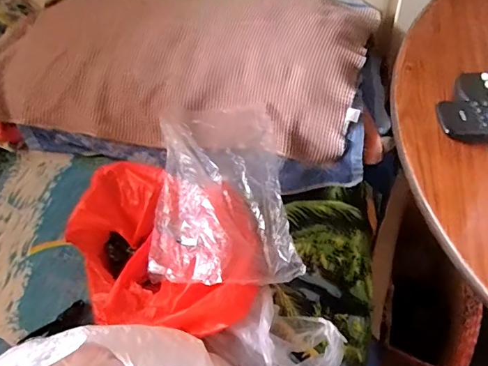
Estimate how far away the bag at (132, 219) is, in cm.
63.8
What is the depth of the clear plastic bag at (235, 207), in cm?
63.5
